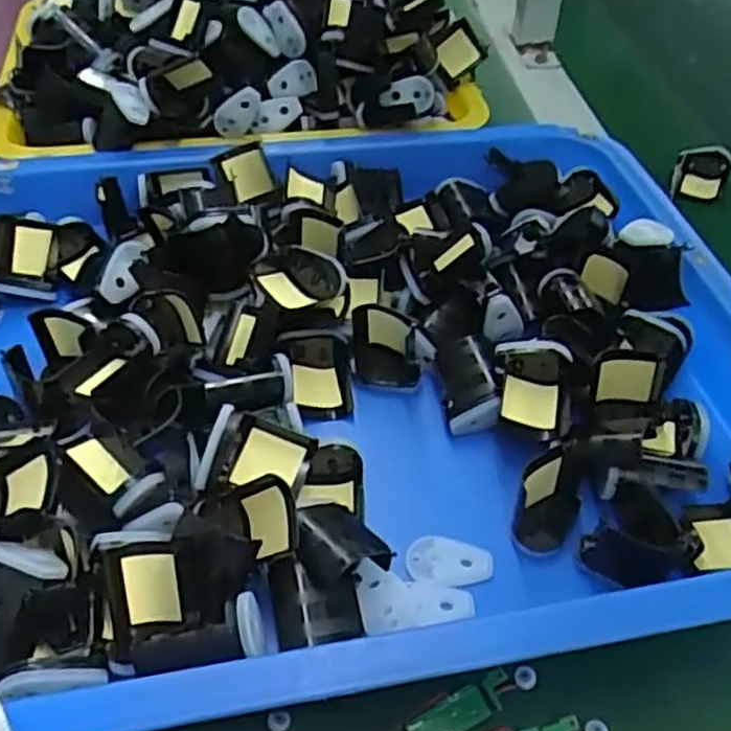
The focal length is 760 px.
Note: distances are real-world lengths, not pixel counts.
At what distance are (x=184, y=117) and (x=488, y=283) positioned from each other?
228 mm

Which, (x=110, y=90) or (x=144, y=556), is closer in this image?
(x=144, y=556)

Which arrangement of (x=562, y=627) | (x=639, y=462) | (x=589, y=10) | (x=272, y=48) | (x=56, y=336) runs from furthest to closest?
(x=589, y=10)
(x=272, y=48)
(x=56, y=336)
(x=639, y=462)
(x=562, y=627)

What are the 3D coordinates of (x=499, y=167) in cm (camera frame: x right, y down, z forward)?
(8.7, -12.8, 48.9)

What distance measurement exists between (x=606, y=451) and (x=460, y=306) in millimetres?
119

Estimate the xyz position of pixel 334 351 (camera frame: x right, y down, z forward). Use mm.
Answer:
(-16, -7, 385)

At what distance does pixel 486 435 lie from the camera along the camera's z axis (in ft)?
1.19

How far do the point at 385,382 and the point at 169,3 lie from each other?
1.008 ft

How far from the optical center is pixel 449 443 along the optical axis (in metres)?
0.37

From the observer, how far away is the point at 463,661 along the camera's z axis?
0.25 metres

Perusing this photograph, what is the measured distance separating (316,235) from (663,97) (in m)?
1.42

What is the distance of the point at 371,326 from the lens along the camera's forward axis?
1.233 ft

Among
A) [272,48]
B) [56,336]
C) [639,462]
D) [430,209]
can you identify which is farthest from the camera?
[272,48]

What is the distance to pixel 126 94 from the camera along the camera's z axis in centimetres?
46.6

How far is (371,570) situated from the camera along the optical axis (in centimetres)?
30.2

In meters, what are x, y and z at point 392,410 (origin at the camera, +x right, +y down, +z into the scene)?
(0.014, 0.023, 0.379)

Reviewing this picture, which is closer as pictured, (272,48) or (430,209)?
(430,209)

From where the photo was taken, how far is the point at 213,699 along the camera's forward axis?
0.24 metres

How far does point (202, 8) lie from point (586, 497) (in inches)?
15.34

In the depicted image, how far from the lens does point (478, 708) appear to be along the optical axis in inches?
10.89

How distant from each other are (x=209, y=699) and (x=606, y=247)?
29.9cm

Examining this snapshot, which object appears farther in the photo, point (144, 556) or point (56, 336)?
point (56, 336)

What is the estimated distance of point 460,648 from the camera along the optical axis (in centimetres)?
25.3
